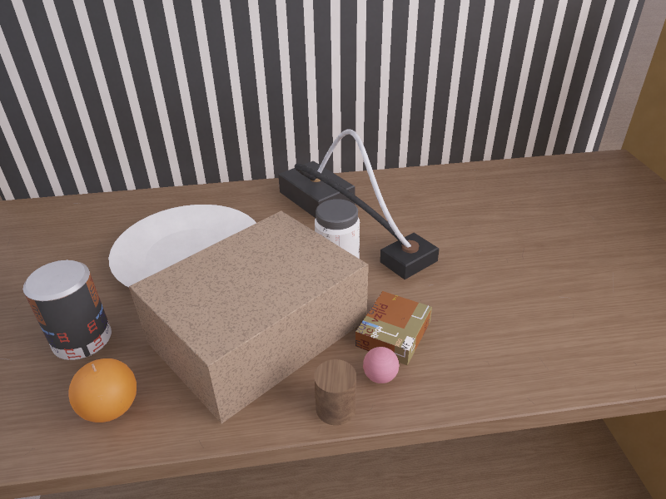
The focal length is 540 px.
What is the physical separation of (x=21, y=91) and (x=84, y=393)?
684 mm

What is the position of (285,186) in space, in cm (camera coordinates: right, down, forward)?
(-8.5, -11.4, 96.9)

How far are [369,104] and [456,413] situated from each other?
69.0 cm

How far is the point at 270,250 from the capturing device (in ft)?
2.28

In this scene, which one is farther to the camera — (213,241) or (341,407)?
(213,241)

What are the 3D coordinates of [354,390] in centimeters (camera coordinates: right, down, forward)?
(2.3, 15.3, 58.2)

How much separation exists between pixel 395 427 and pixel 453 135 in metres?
0.75

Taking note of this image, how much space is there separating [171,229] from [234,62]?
0.35 metres

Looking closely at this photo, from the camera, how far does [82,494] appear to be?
116.5 centimetres

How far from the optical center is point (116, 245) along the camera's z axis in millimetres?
842

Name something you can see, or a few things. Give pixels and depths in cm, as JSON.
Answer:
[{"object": "cylinder", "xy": [335, 392], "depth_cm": 56.6}, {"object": "box", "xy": [394, 326], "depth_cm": 68.0}, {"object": "ball", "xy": [380, 365], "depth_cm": 61.9}, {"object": "can", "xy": [68, 308], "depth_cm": 63.1}]

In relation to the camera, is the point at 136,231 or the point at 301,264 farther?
the point at 136,231

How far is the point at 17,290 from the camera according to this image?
0.79m

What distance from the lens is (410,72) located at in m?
1.07

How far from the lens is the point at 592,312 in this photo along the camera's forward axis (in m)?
0.74

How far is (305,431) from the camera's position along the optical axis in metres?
0.59

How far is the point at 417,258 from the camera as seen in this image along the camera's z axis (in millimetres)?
791

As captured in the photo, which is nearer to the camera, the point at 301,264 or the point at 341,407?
the point at 341,407
